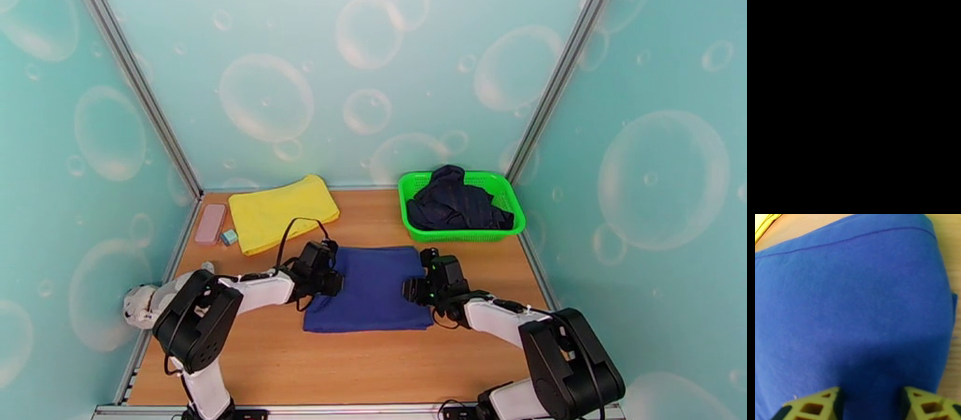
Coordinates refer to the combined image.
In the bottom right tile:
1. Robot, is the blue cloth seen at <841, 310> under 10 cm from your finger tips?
yes
